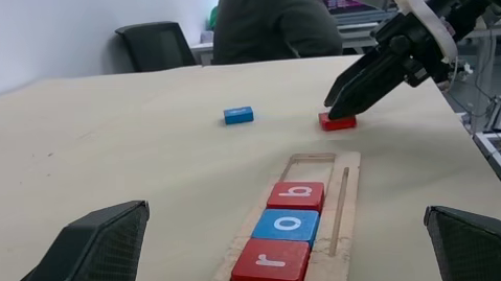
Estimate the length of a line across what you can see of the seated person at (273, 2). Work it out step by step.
Physical span ~ 25.2 cm
Endpoints: (218, 2), (322, 2)
Span in pixels = 322 - 218 = 104 px
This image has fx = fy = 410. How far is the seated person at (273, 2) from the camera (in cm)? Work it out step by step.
Distance from the camera = focal length * physical span / span in pixels = 410 * 25.2 / 104 = 99.3 cm
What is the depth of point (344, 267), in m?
0.199
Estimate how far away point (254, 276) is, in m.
0.192
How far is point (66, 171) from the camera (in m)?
0.377
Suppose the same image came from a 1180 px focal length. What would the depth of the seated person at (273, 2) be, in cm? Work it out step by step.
Distance from the camera = focal length * physical span / span in pixels = 1180 * 25.2 / 104 = 285.9 cm
